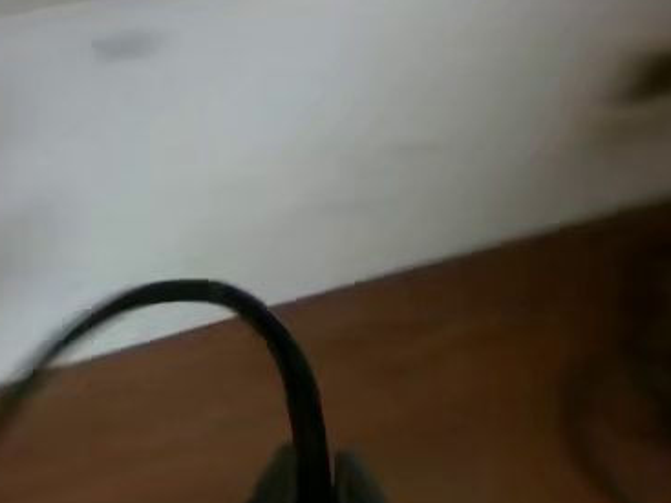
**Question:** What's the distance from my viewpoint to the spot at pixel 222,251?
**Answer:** 20.4 in, roughly.

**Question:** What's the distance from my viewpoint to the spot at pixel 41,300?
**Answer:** 19.3 in, roughly.

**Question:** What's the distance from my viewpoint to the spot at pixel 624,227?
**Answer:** 26.8 in, roughly.

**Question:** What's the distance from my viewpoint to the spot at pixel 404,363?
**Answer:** 23.0 in, roughly.

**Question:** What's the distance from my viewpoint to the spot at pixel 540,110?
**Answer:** 19.8 in, roughly.

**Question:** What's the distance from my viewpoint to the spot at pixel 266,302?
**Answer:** 24.1 in, roughly.

